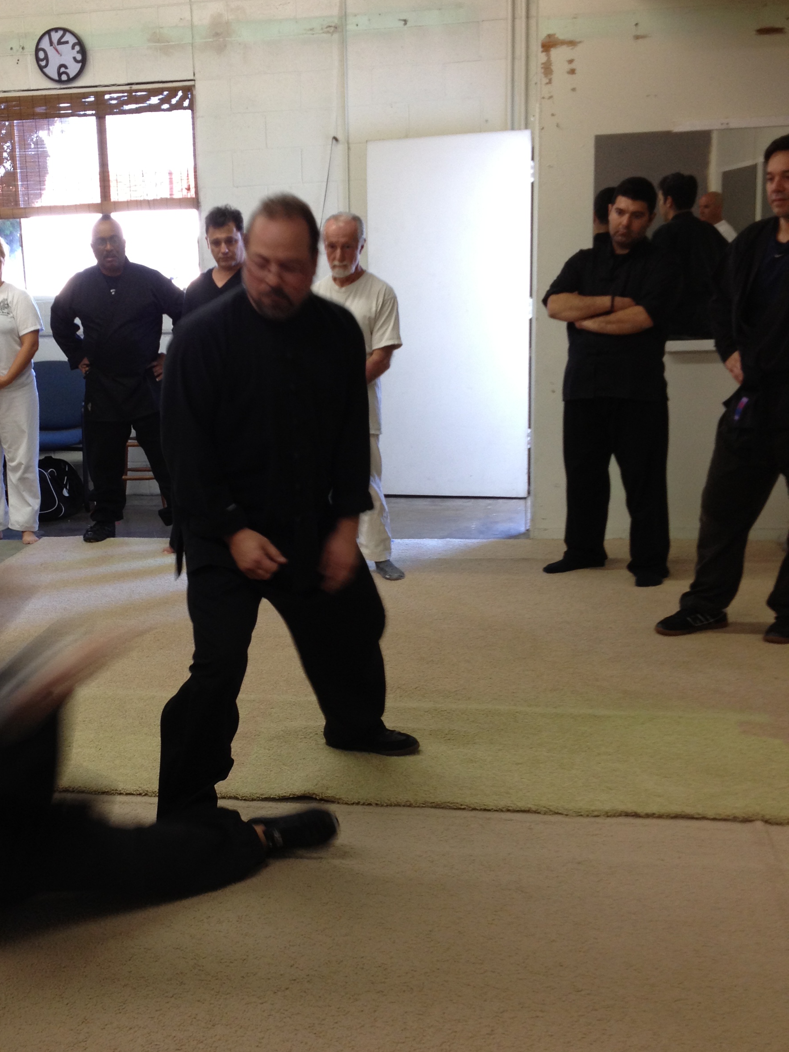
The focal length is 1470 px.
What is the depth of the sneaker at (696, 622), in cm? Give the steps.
Edges: (654, 627), (728, 618)
True size across the line of sight ≈ 28.8 cm
Size in the image = sqrt((728 - 654)^2 + (627 - 618)^2) = 75 px
Depth = focal length * true size / size in the image = 1470 * 28.8 / 75 = 564.5 cm
